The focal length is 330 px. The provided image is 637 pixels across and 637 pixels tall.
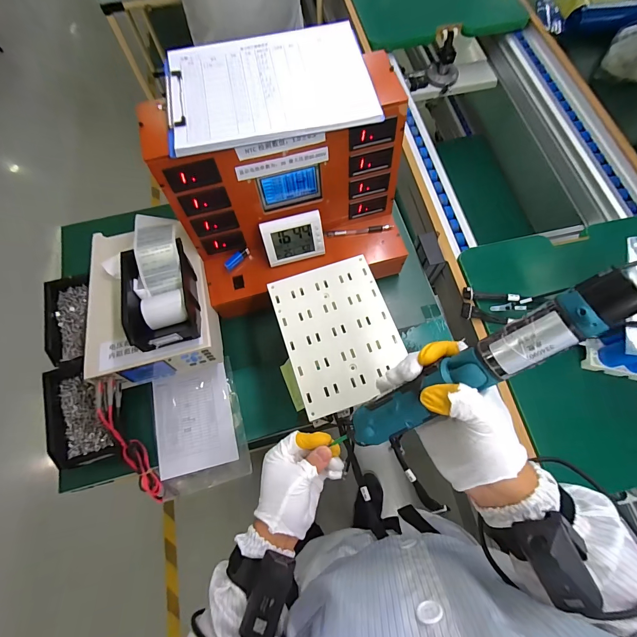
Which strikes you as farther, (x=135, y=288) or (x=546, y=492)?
(x=135, y=288)

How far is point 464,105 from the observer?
52.00 inches

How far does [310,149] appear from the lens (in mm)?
529

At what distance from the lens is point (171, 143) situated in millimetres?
477

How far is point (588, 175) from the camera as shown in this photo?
2.740 ft

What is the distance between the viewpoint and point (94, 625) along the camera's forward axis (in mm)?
1515

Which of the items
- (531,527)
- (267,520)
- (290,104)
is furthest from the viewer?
(290,104)

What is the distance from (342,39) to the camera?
1.747ft

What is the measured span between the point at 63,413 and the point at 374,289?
23.69 inches

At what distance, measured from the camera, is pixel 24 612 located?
1.317m

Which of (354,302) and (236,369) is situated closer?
(354,302)

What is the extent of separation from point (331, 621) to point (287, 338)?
1.112ft

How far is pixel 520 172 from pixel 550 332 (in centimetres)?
126.1

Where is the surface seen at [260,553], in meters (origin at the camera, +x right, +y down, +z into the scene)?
(-0.061, 0.245, 0.348)

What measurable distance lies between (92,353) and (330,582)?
0.507m

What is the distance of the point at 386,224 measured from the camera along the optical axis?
67.9 centimetres

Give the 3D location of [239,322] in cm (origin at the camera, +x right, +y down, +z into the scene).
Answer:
(-16.5, 0.9, 69.8)

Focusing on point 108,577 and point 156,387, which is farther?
point 108,577

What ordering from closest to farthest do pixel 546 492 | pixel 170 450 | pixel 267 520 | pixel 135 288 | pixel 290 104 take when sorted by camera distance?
pixel 546 492 < pixel 267 520 < pixel 290 104 < pixel 135 288 < pixel 170 450

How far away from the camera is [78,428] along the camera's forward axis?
61.4 centimetres

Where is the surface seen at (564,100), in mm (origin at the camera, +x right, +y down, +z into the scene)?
(646, -573, 879)

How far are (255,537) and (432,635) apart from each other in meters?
0.197

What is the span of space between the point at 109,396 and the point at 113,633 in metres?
1.776
